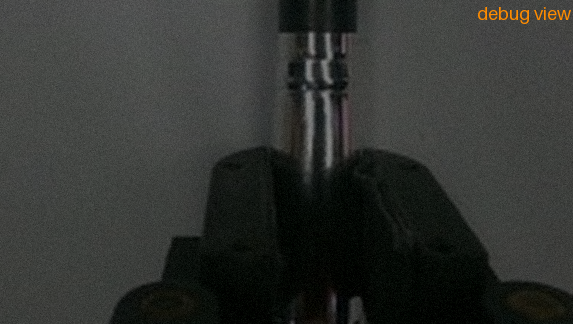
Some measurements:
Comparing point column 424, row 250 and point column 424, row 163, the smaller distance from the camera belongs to point column 424, row 250.
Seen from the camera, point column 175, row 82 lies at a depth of 105 millimeters.
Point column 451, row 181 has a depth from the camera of 109 millimeters.
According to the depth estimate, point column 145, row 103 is 105 millimeters from the camera.
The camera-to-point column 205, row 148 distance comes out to 107 millimeters.
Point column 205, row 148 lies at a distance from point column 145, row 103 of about 12 millimeters.
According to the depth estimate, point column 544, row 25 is 105 millimeters from the camera.
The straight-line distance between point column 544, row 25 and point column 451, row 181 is 29 millimeters.
